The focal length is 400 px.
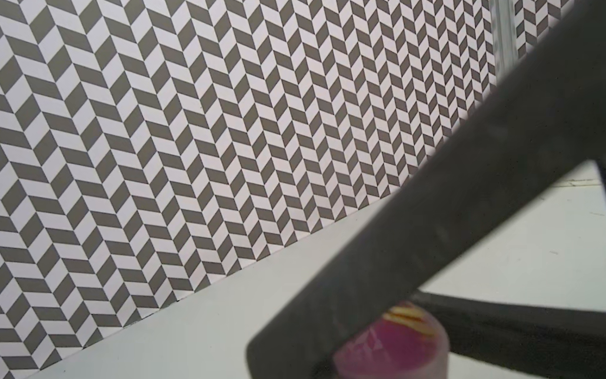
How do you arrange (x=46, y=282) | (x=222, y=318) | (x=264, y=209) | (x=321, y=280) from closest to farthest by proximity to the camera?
(x=321, y=280) < (x=222, y=318) < (x=46, y=282) < (x=264, y=209)

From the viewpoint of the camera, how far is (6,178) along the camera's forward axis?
478mm

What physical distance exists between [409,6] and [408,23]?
25mm

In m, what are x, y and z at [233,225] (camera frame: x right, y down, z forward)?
(-0.098, 0.052, 0.596)

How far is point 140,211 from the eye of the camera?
1.780 ft

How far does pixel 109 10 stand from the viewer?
0.486 meters

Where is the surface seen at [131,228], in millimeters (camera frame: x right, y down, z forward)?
(-223, 51, 541)

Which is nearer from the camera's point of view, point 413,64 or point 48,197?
point 48,197

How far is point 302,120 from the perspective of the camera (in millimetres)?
609

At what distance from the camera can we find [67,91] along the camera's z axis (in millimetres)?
486

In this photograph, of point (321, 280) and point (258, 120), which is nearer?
point (321, 280)

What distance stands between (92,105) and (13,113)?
0.077 m

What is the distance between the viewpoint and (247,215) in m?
0.601

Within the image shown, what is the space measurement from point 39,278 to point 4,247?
5.0 cm

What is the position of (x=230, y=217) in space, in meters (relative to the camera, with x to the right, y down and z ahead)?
(-0.102, 0.041, 0.592)

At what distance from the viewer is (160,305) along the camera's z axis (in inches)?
22.46

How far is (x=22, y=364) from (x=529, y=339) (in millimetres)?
612

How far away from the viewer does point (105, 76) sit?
19.59 inches

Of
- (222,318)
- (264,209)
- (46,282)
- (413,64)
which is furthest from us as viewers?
(413,64)

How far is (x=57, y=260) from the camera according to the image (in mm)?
514

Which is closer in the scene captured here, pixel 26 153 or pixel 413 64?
pixel 26 153

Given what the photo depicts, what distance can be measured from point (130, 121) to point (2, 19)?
152 millimetres

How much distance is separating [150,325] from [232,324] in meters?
0.121
